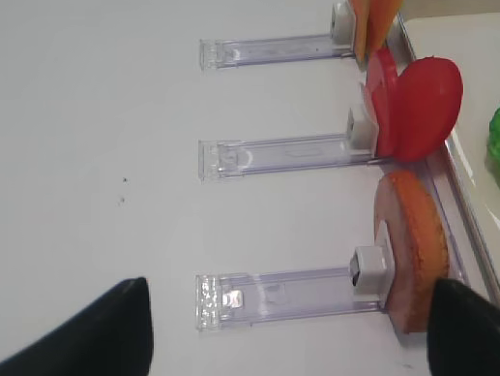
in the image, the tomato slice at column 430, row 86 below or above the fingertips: above
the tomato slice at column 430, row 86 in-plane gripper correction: 0.101m right / 0.015m up
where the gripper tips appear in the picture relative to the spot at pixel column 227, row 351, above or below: above
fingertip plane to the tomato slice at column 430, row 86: 0.226m
